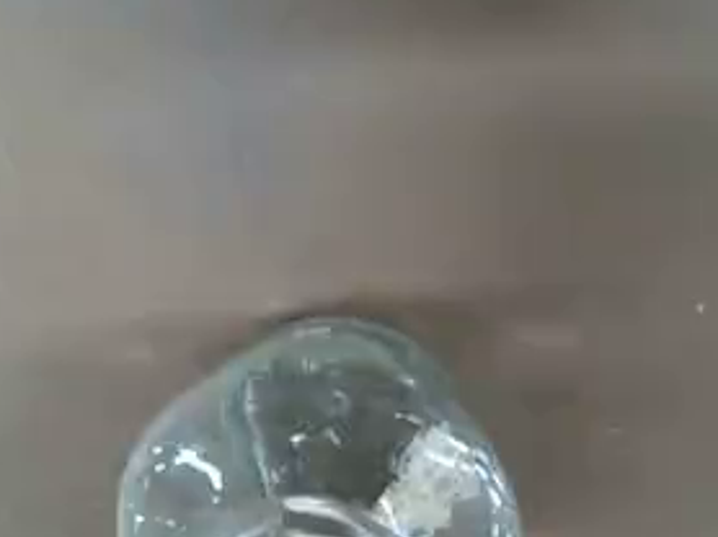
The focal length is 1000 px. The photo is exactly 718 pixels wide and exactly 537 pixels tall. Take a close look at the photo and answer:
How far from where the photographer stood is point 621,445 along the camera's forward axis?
0.22 metres

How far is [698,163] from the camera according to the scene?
0.20 metres

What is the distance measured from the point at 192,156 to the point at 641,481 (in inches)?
4.87

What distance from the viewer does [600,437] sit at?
22.3 centimetres

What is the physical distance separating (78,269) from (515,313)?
0.10m

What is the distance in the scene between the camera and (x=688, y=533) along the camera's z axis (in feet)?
0.76

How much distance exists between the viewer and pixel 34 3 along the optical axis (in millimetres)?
198

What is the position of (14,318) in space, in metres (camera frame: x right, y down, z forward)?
(-0.077, 0.012, 0.224)

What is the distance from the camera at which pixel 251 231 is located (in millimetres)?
211

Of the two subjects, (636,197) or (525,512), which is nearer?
(636,197)

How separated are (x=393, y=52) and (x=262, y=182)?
37 millimetres

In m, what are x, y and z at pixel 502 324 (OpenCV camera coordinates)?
(0.031, 0.012, 0.214)

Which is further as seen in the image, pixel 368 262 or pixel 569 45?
pixel 368 262

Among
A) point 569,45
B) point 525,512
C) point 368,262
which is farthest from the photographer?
point 525,512

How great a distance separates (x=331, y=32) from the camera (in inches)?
7.67

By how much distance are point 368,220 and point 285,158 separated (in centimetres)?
2.1

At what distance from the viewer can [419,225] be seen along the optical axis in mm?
208

